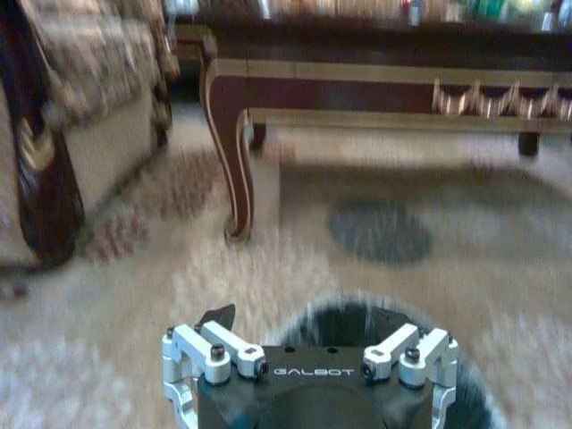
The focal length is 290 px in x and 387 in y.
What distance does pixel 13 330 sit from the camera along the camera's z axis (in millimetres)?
658

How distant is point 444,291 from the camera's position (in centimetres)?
79.7

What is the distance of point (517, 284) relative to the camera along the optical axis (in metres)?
0.83

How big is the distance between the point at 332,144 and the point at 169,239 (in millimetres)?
1023

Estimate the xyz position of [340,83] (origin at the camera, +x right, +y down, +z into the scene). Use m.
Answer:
(0.131, -0.260, 0.756)

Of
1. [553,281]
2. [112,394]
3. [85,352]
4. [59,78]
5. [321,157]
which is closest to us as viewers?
[112,394]

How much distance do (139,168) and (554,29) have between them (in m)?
1.46

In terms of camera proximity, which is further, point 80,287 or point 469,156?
point 469,156

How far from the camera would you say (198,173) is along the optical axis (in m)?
1.29

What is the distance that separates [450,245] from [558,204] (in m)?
0.63

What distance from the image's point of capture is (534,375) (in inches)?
24.07

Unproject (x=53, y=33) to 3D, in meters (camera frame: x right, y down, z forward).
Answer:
(-0.637, -0.368, 0.777)

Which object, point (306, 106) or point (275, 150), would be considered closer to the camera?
point (306, 106)

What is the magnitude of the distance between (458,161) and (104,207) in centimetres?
166.5

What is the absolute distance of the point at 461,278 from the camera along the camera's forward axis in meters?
0.84

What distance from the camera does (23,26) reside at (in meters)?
0.65

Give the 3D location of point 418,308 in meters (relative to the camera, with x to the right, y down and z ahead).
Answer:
(0.336, 0.181, 0.754)

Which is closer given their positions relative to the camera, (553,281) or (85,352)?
(85,352)

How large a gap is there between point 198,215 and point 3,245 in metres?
0.51

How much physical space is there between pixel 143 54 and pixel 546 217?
1.61 m

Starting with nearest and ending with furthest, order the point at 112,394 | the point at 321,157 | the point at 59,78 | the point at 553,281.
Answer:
the point at 112,394 → the point at 59,78 → the point at 553,281 → the point at 321,157

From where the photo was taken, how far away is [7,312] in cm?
69.6

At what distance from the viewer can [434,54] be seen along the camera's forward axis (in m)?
0.73
